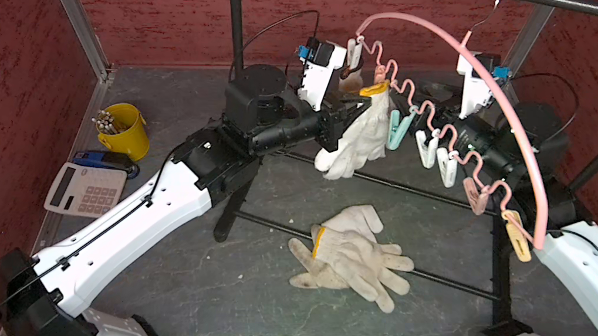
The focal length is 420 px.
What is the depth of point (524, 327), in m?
0.668
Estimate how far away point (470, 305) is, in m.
0.833
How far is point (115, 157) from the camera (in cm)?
98.0
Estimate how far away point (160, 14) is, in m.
1.120
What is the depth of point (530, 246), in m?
0.520
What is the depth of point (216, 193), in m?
0.502
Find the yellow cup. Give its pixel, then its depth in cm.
(120, 126), 94.4 cm
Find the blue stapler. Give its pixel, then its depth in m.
(110, 160), 0.977 m
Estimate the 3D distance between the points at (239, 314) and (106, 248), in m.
0.470
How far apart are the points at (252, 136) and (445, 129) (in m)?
0.253
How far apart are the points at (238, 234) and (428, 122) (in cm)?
51.8
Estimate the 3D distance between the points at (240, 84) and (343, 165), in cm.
29.8
